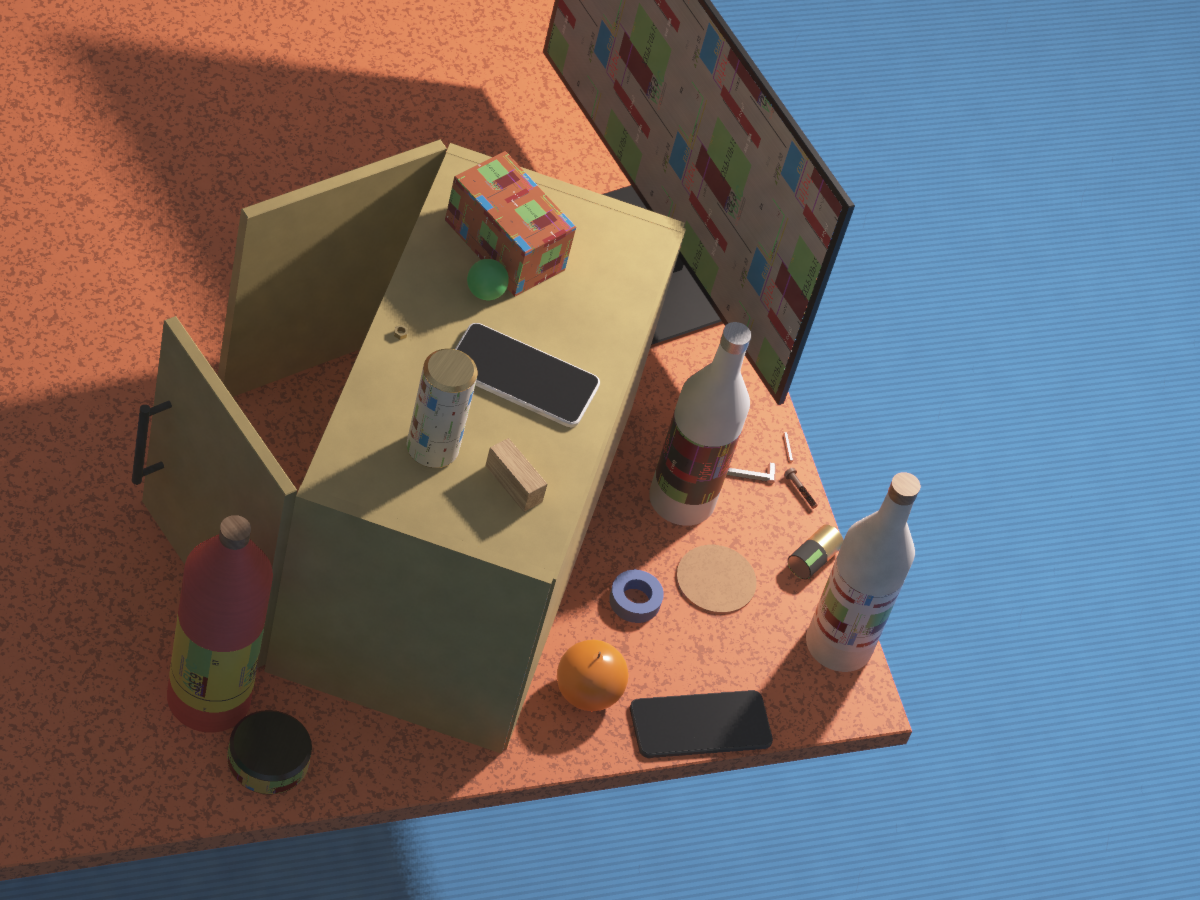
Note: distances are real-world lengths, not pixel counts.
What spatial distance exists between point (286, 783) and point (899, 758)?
1.263m

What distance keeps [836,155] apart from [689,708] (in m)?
1.681

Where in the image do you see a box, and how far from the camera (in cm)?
(510, 222), 359.2 cm

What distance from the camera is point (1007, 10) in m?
5.487

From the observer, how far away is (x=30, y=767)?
357.3 centimetres

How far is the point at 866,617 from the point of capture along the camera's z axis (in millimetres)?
3731

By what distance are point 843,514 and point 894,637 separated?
0.206 meters

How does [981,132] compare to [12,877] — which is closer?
[12,877]

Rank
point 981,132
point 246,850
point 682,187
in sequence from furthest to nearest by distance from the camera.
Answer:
1. point 981,132
2. point 246,850
3. point 682,187

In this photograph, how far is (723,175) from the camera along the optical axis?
12.673ft

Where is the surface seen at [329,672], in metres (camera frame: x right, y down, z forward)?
(-0.282, 0.232, 3.655)

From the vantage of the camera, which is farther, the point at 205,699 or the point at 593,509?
the point at 593,509

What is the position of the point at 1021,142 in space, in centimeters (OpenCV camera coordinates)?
(64.1, -46.7, 532.5)

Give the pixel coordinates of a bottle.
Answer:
(219, 629)

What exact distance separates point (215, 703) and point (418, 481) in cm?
33.5

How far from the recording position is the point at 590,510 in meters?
3.752

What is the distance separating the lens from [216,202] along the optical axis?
4052mm

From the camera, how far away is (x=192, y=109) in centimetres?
412.9

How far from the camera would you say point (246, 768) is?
3577mm
